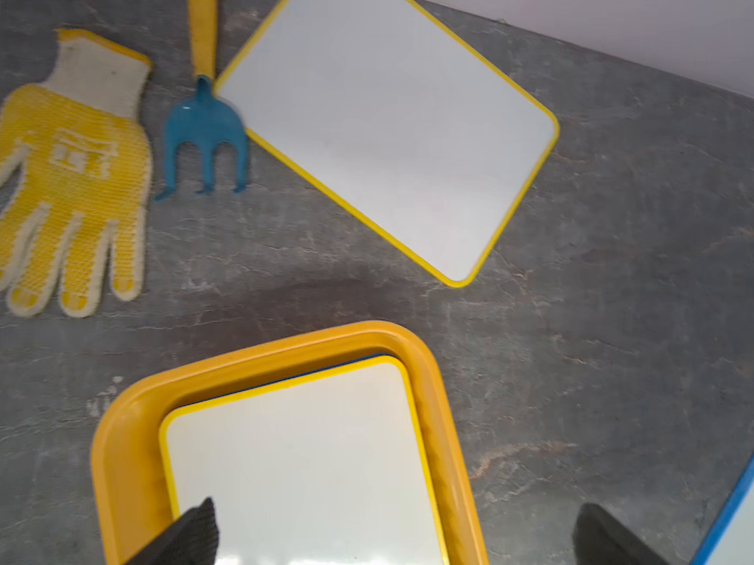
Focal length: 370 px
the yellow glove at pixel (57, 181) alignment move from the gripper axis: Left: 11.1 inches and up: 1.8 inches
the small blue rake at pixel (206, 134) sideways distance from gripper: Left: 6.5 inches
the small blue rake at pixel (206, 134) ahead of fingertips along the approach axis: 12.3 inches
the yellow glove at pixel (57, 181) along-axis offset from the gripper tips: 10.7 inches
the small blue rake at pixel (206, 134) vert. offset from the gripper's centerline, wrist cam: Up: 3.1 inches
